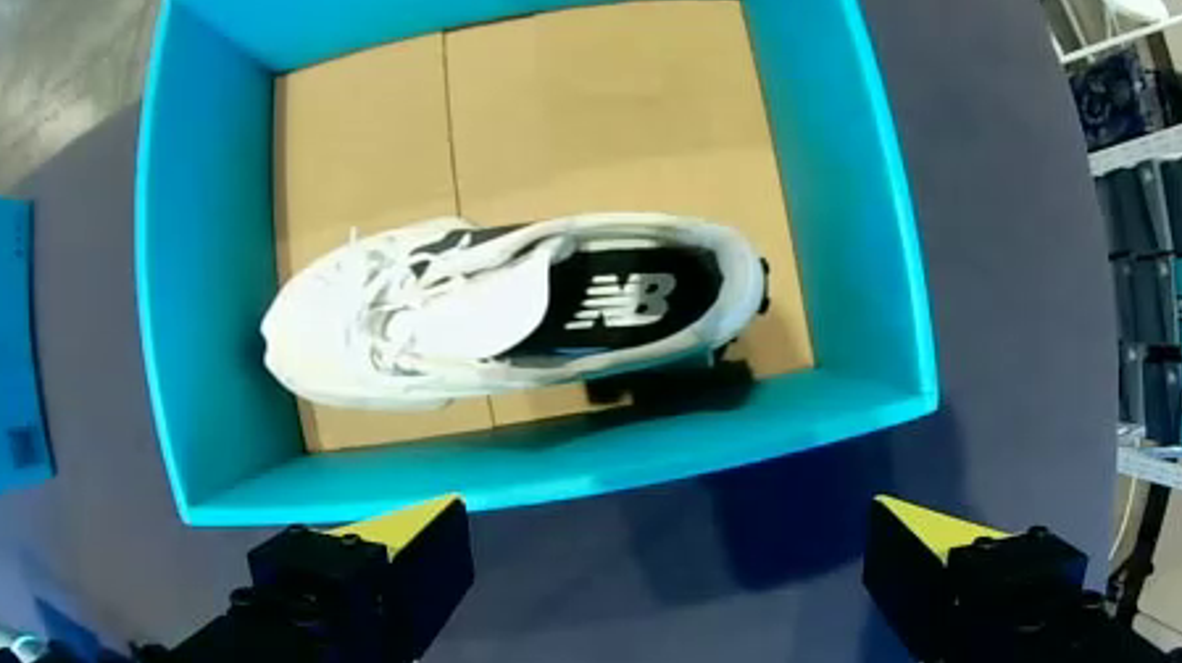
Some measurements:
1. If the image were rotated 90 degrees clockwise, would the sneaker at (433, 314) be above or below the black insole?
A: below B: above
B
2. Suppose a toss meant for the black insole hit the sneaker instead. Did it go wide to the right or left of the target, as seen by the camera?
A: left B: right
A
